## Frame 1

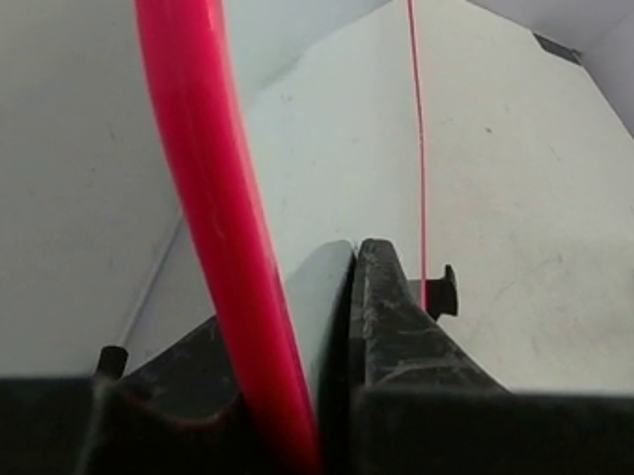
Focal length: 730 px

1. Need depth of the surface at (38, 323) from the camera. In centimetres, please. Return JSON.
{"value_cm": 29.0}
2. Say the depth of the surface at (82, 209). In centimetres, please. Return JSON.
{"value_cm": 33.0}
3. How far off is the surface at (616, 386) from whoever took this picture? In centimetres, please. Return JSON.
{"value_cm": 54.2}
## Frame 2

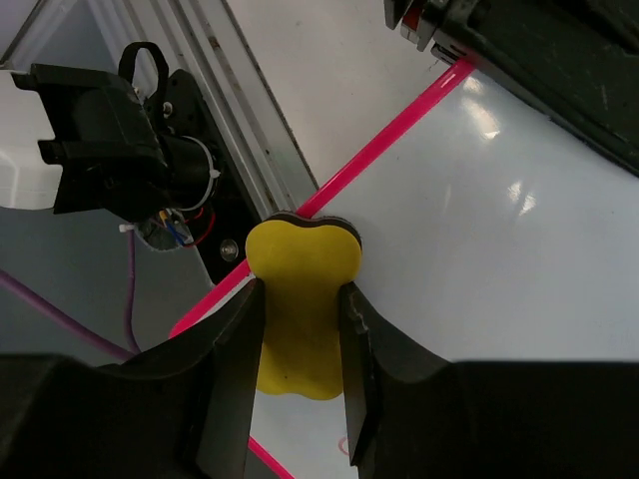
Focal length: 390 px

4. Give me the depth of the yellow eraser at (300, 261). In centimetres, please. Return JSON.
{"value_cm": 13.4}
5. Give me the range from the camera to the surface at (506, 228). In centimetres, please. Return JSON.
{"value_cm": 13.3}
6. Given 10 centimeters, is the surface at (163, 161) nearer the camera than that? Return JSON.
{"value": false}
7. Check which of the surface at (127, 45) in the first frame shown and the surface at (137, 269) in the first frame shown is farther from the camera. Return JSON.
{"value": "surface at (127, 45) in the first frame shown"}
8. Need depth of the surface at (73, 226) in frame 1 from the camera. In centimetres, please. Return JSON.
{"value_cm": 32.2}
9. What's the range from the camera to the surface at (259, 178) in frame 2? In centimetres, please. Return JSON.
{"value_cm": 34.8}
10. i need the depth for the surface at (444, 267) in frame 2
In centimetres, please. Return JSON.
{"value_cm": 14.2}
